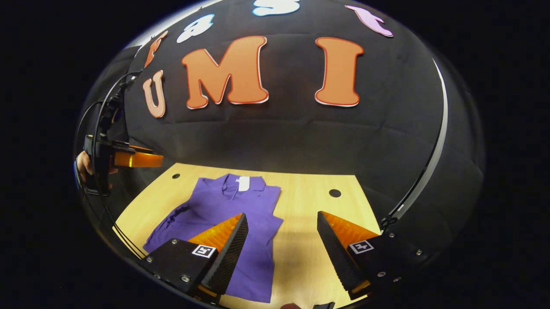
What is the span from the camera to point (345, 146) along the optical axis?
1.750 feet

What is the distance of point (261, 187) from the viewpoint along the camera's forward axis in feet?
1.928

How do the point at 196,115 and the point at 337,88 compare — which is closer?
the point at 337,88

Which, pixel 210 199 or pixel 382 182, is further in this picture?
pixel 382 182

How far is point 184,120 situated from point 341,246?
0.711 m

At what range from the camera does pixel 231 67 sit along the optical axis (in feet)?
1.211

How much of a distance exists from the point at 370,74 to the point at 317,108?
0.263 meters

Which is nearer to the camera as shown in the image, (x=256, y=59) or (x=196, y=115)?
(x=256, y=59)

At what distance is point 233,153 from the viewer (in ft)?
2.105

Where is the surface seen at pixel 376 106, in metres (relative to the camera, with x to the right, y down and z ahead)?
(0.378, -0.211, 0.395)

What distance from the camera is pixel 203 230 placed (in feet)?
1.131

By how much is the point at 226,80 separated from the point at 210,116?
0.607ft

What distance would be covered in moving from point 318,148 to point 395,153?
1.341ft

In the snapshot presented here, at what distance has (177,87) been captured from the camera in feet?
1.394

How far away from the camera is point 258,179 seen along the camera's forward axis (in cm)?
65.1

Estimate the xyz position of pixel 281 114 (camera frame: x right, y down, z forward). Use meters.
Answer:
(0.024, -0.163, 0.480)

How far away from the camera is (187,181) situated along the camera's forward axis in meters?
0.628

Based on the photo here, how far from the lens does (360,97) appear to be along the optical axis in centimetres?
38.9

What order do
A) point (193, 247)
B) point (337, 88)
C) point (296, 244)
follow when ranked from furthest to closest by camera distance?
point (337, 88)
point (296, 244)
point (193, 247)

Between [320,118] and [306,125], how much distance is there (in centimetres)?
6.1

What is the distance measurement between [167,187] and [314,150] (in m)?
0.777

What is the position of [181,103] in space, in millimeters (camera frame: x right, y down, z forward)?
(-414, -256, 478)

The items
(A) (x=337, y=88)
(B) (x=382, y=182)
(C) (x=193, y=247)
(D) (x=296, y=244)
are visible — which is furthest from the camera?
(B) (x=382, y=182)
